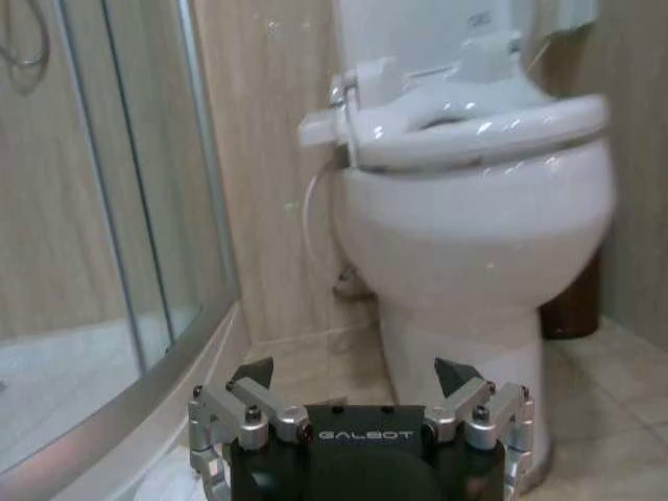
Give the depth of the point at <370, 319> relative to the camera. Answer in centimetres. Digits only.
111.1
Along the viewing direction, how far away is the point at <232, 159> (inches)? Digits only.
40.7
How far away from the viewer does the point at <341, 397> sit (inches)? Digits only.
33.6
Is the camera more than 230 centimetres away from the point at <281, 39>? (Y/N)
N
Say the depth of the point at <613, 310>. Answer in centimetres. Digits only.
89.6
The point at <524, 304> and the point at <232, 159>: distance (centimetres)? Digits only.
85.4
